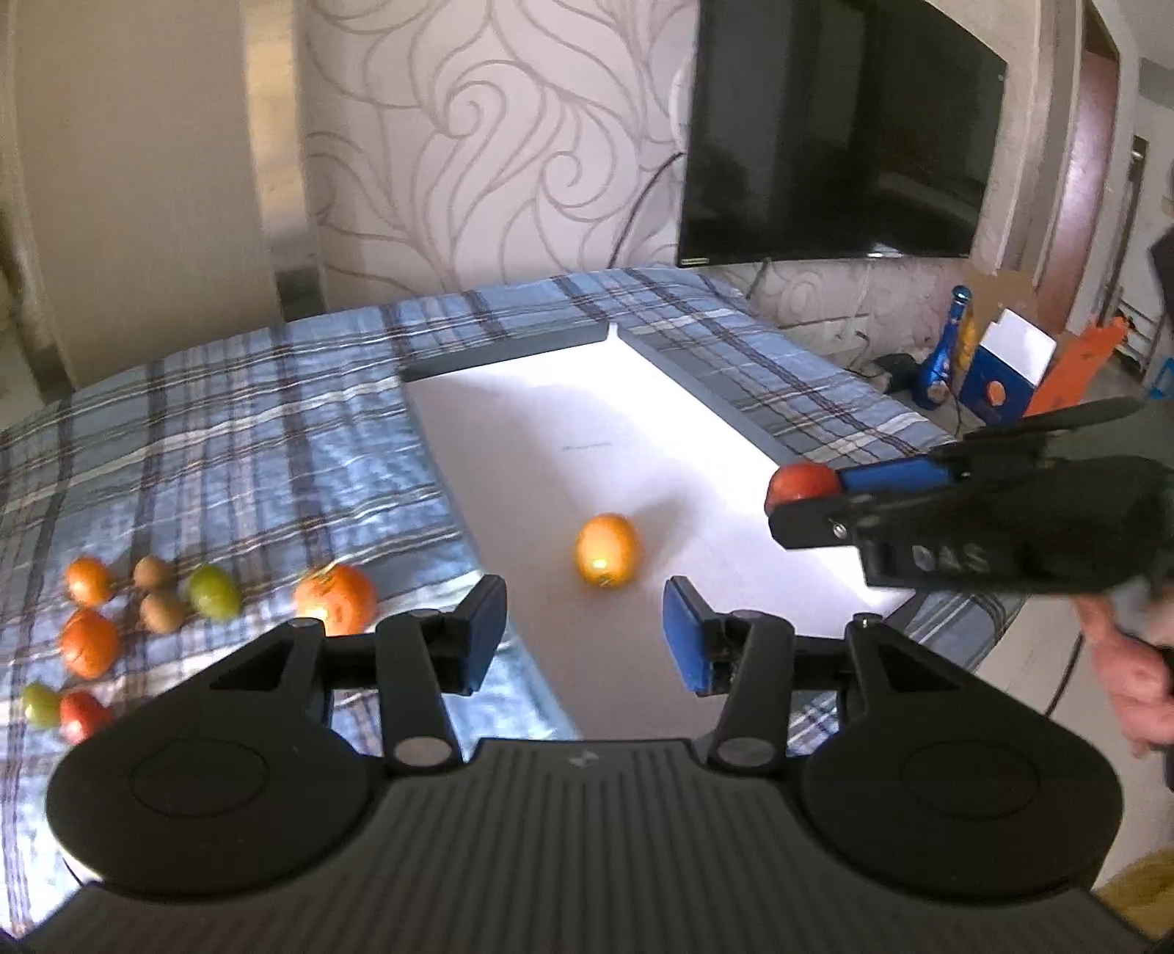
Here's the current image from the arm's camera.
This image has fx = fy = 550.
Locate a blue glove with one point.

can't see any blue glove

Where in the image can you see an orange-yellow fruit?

column 606, row 549

